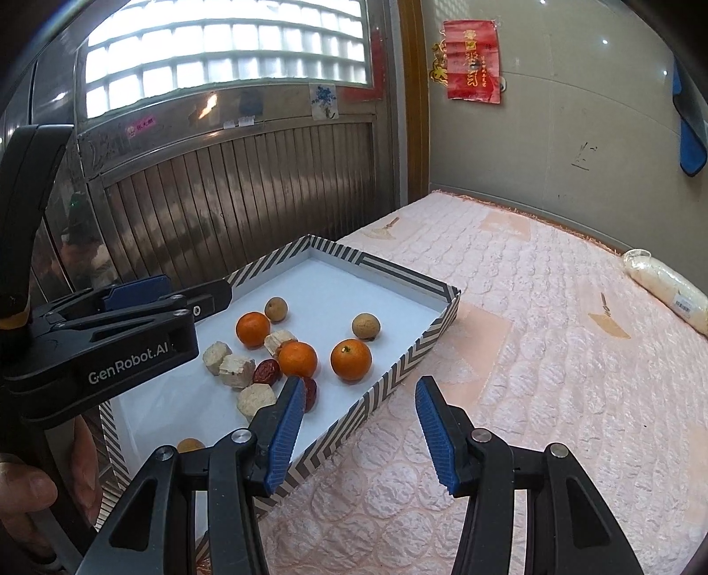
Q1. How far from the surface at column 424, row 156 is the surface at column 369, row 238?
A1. 19.6 inches.

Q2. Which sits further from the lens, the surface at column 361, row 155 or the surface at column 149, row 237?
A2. The surface at column 361, row 155.

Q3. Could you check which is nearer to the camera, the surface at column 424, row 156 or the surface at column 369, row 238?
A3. The surface at column 369, row 238.

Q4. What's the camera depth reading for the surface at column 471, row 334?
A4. 9.8 inches.

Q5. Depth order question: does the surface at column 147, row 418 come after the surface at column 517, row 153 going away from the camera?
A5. No.

